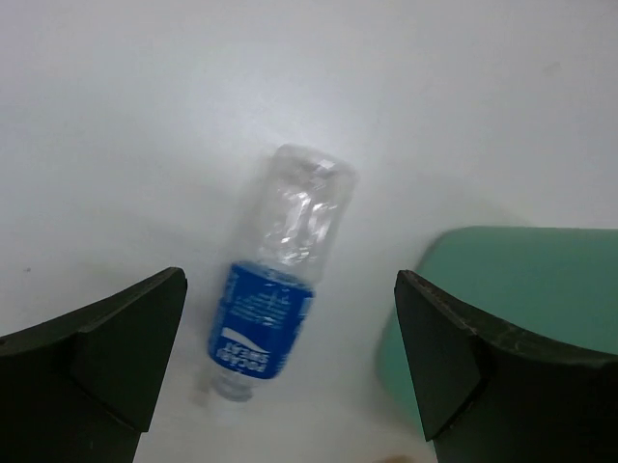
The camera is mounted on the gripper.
### How far to the side of the end effector does the blue label at pixel (265, 303) lie? No need to be exact.
20 millimetres to the left.

### please estimate depth for the blue label at pixel (265, 303)
No need to be exact.
Roughly 256 millimetres.

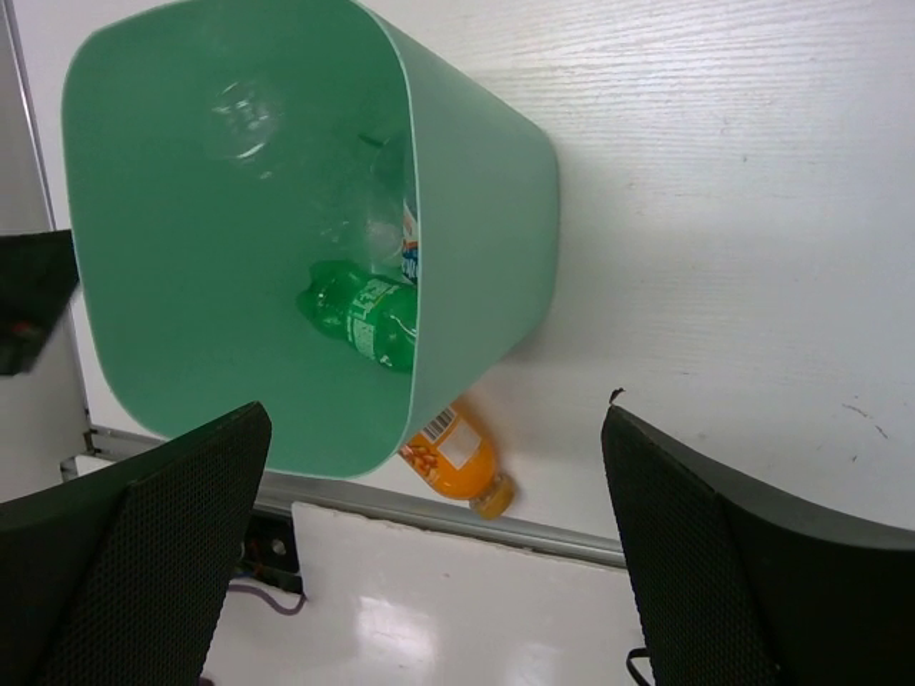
### How far to the side of the end effector does the bin at pixel (220, 117) lie? No need to be exact.
140 millimetres to the left.

### please estimate depth for the orange bottle at pixel (452, 453)
No need to be exact.
Roughly 465 millimetres.

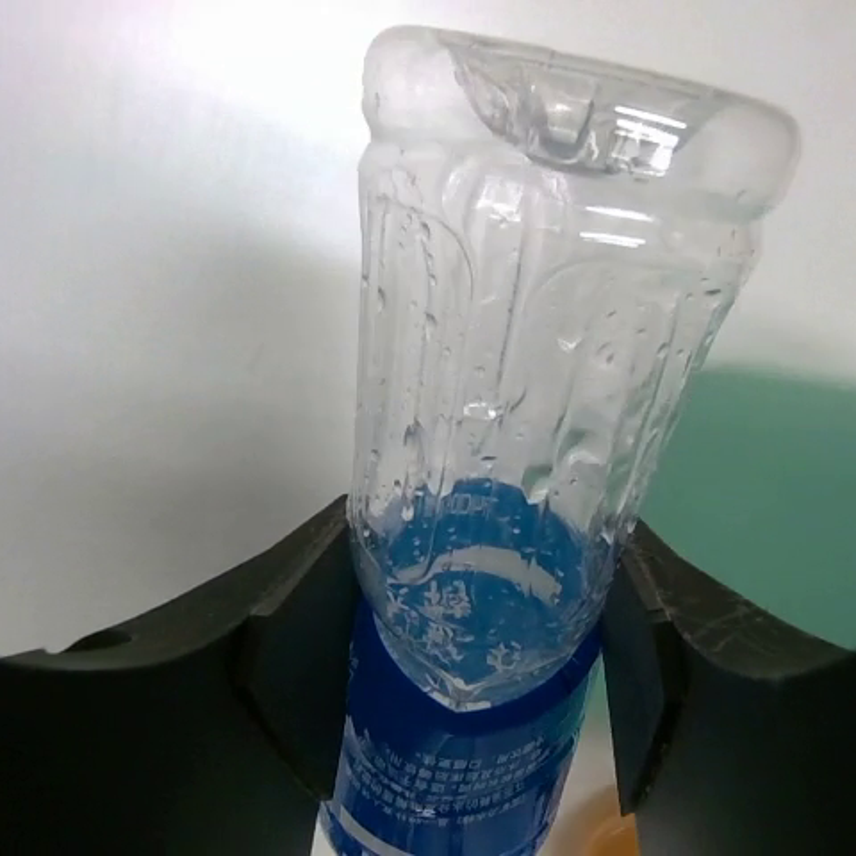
### How far to the side of the end effector does the blue label at pixel (439, 780) lie? No need to be exact.
5 millimetres to the left.

### please estimate depth for the blue label at pixel (439, 780)
No need to be exact.
Roughly 111 millimetres.

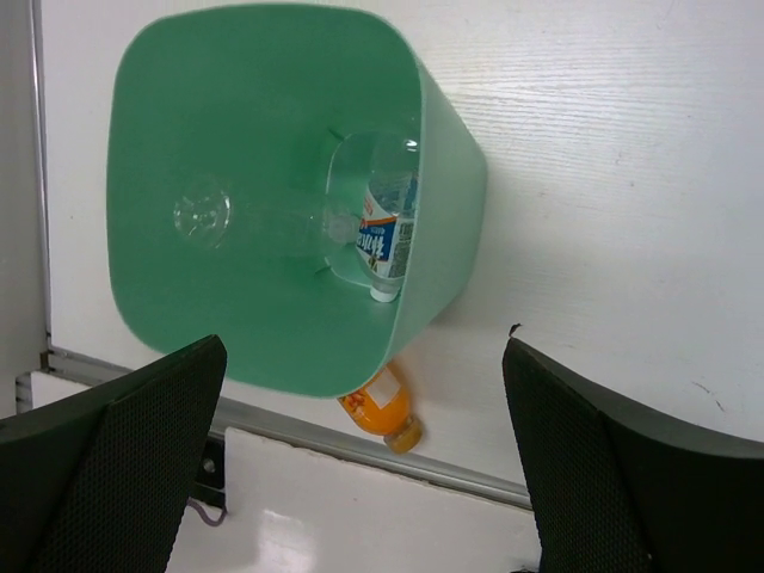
### How far to the side of the end effector does the orange bottle at pixel (377, 406) lie? No need to be exact.
1 millimetre to the right.

### please estimate depth for the orange bottle at pixel (377, 406)
No need to be exact.
Roughly 469 millimetres.

